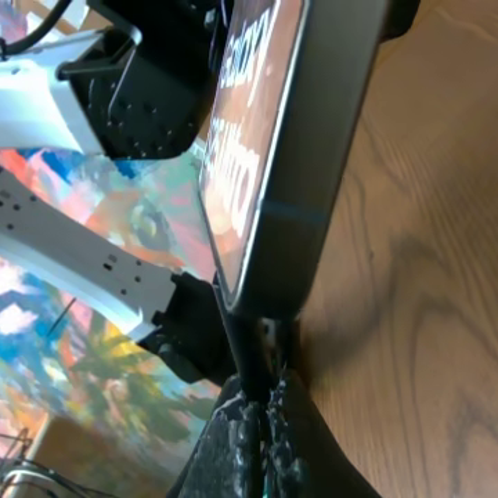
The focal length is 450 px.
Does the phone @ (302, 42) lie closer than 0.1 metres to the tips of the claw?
Yep
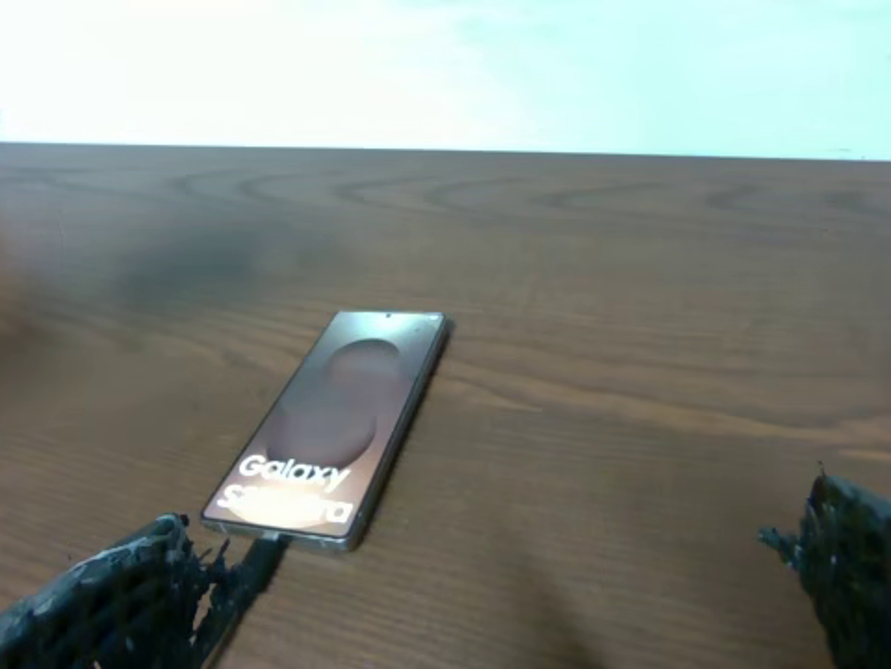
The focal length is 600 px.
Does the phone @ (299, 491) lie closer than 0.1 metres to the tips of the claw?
Nope
